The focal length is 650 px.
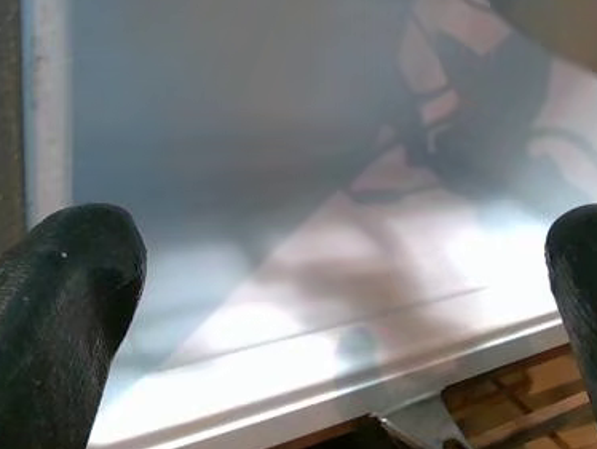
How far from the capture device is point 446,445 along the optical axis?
324 millimetres

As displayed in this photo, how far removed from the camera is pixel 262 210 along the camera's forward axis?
1.379 feet

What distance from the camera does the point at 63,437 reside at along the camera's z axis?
0.07m

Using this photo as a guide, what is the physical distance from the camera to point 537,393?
0.37 metres

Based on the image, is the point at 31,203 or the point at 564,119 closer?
the point at 31,203

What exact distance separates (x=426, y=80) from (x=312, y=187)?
14.0 centimetres

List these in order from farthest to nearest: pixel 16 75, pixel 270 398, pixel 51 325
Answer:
pixel 270 398 > pixel 16 75 > pixel 51 325

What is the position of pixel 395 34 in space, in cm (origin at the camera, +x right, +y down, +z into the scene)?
(7.3, -14.3, 48.1)

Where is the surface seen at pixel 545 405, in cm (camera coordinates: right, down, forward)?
(13.4, 9.8, 36.2)

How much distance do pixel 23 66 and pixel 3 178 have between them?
0.03m

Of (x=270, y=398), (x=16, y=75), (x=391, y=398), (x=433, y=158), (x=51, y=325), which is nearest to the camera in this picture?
(x=51, y=325)

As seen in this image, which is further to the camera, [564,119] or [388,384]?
[564,119]

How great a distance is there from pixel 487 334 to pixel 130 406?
0.643 ft

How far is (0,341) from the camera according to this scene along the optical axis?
64 mm

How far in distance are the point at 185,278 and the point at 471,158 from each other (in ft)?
0.88

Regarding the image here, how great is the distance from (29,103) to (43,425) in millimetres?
125

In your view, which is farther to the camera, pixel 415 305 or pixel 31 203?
pixel 415 305

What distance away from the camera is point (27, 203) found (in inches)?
7.35

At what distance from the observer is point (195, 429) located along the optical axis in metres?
0.27

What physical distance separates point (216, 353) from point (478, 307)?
0.514 ft

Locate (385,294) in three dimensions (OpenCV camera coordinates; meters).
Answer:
(0.048, 0.039, 0.363)

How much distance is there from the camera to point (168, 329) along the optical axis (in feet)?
1.00

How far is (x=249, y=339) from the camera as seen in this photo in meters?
0.31
